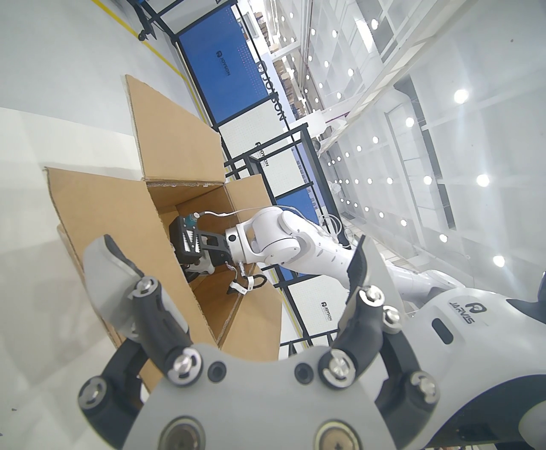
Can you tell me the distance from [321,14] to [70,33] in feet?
17.360

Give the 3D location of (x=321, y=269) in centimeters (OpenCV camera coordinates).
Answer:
(13.0, 8.8, 43.5)

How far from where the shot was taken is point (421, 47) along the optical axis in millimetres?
3431

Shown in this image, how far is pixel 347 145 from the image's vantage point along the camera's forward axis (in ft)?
20.984

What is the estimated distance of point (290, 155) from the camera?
306.3cm

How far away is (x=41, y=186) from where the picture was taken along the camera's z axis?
0.260m

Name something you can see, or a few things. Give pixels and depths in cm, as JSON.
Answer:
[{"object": "grey floor", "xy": [64, 50], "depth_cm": 108.5}, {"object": "high white ceiling", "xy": [427, 140], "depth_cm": 420.3}]

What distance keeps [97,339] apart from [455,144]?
564.9 cm

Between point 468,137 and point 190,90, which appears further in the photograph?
point 468,137

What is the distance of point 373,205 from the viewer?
6408 mm

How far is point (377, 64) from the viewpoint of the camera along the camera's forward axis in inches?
163.13

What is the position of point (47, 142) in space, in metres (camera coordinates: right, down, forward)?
(-0.328, -0.133, 0.287)

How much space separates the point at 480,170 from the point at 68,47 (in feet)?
19.109

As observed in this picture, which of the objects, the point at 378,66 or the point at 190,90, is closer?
the point at 190,90

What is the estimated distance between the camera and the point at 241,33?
106.80 inches

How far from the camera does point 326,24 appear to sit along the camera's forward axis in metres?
4.321

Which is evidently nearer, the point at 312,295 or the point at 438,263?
the point at 312,295

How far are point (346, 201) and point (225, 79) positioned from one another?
17.306 feet
